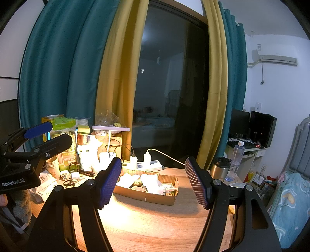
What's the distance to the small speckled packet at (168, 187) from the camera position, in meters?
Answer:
0.431 meters.
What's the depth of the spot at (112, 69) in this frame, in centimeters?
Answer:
60.6 centimeters.
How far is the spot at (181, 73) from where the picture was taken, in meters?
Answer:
1.099 meters.
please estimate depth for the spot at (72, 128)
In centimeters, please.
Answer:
47.5 centimeters.
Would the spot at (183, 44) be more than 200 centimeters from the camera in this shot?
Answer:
No.
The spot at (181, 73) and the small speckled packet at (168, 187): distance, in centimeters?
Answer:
105.0 centimeters.
